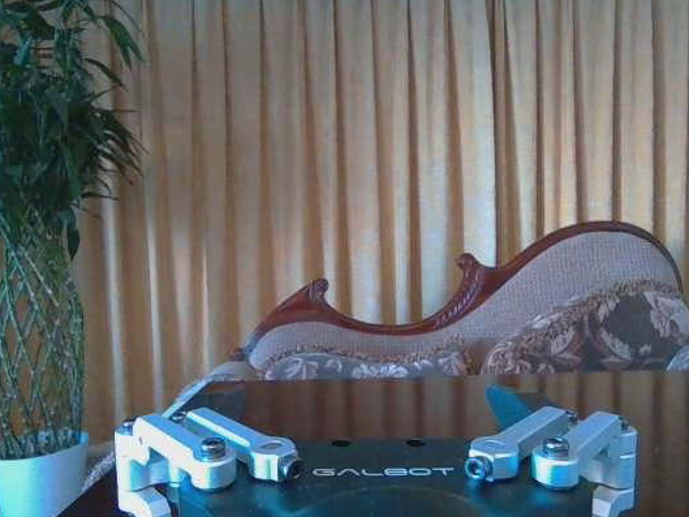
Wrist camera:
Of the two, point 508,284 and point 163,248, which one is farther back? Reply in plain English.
Point 163,248, I'd say.
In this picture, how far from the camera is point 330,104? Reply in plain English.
2.46 m.
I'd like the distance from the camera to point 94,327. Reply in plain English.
Somewhere near 2.46 m.
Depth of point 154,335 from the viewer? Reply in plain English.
2.47 m or so.
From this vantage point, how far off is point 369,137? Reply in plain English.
It's roughly 2.46 m from the lens.
